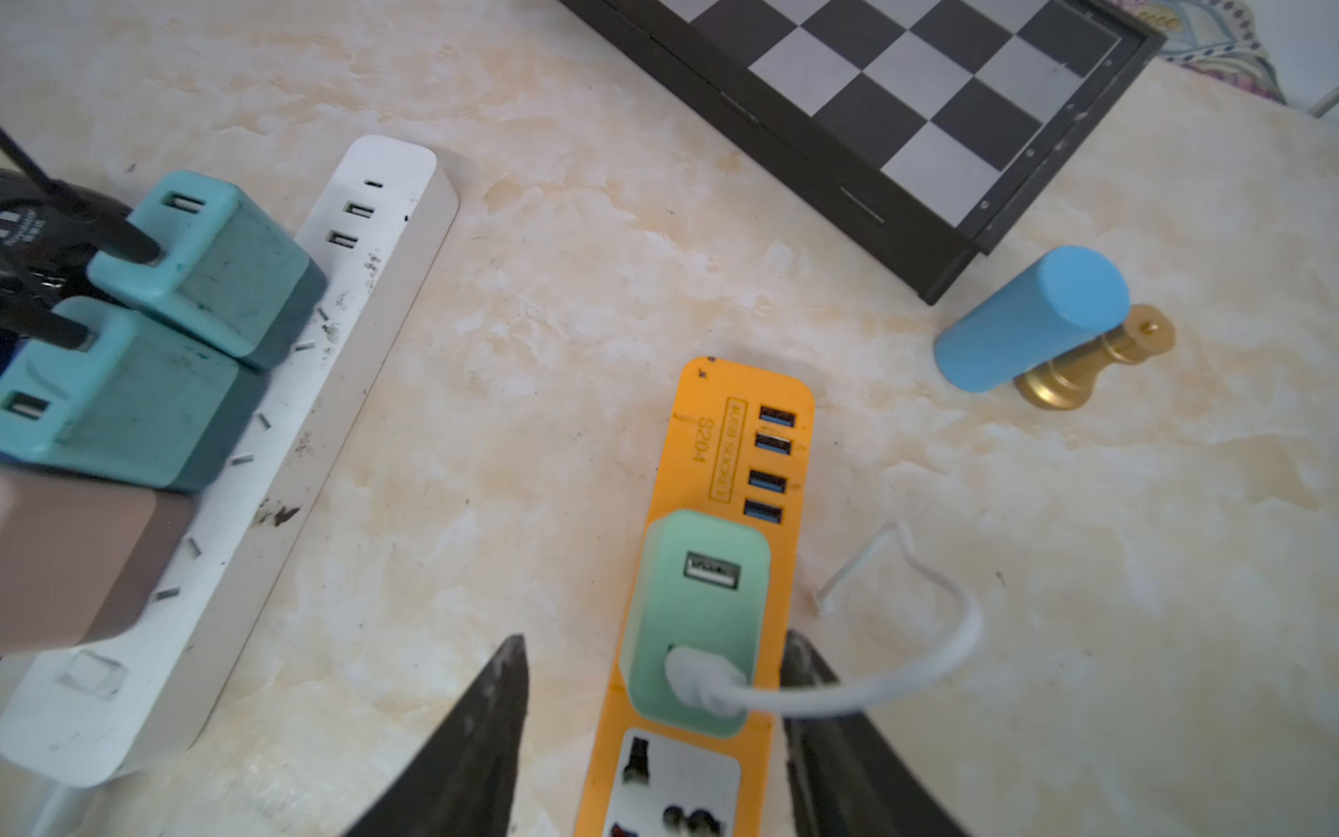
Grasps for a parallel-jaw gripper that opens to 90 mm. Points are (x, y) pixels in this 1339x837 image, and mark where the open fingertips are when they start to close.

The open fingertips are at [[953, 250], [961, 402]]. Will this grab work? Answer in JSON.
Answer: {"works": false, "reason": "slips"}

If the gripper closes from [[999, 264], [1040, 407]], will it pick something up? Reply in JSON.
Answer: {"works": true}

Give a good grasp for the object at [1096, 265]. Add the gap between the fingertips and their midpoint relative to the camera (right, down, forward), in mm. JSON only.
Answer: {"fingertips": [[969, 278], [1067, 391]], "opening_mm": 52, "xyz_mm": [139, -25, 179]}

